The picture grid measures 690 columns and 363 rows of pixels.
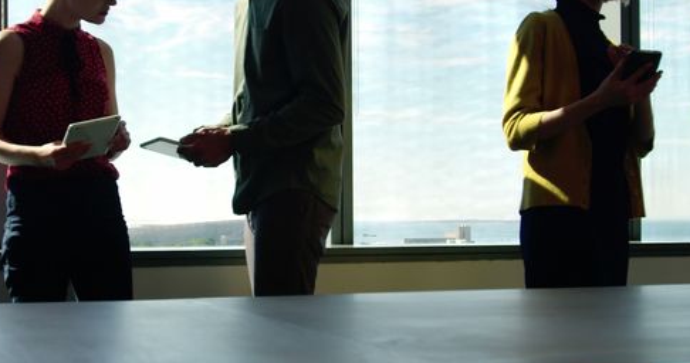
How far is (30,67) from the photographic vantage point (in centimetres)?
256

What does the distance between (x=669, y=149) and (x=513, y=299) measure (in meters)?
3.84

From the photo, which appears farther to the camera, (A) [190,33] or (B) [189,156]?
(A) [190,33]

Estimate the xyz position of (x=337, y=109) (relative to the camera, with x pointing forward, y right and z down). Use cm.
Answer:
(228, -2, -15)

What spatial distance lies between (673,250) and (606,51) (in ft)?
7.96

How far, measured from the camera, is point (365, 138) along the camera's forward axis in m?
4.28

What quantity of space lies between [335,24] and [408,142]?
2.01m

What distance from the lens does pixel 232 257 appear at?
3.89 meters

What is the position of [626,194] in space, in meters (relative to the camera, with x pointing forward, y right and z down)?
(2.33, 0.61, 0.03)

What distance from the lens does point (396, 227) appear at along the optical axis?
13.9 ft

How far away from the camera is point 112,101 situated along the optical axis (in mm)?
2749

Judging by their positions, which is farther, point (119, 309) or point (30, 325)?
point (119, 309)

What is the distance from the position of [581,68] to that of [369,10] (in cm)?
205

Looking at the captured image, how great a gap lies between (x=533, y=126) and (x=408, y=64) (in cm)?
214

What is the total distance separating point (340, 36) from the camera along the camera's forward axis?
2404 mm

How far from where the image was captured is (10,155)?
2422 millimetres

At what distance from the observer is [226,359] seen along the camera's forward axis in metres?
0.62

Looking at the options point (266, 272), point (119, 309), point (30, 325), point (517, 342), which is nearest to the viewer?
point (517, 342)

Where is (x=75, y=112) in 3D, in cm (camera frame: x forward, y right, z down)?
(260, -66, -17)

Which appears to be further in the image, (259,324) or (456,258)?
(456,258)

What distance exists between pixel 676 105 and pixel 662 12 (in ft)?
1.36

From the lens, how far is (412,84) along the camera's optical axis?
4.35 meters

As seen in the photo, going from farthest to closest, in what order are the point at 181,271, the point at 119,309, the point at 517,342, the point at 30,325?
the point at 181,271 → the point at 119,309 → the point at 30,325 → the point at 517,342
